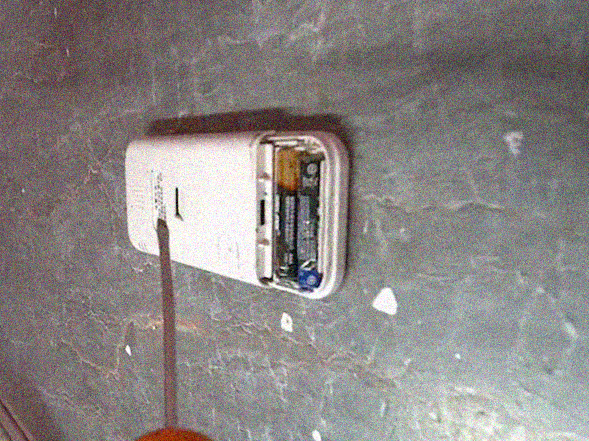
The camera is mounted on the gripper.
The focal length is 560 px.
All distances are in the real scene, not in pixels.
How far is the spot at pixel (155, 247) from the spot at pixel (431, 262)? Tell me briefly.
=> Approximately 5.4 inches.
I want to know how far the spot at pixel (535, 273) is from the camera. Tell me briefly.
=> Somewhere near 6.4 inches.
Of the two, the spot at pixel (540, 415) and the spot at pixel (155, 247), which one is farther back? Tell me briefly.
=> I think the spot at pixel (155, 247).
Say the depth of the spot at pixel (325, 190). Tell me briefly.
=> The depth is 7.7 inches.
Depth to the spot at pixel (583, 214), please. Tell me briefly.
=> The depth is 6.1 inches.
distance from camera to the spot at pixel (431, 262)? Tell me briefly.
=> The camera is 7.2 inches from the spot at pixel (431, 262).
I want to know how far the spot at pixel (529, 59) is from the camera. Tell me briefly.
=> 6.4 inches from the camera.
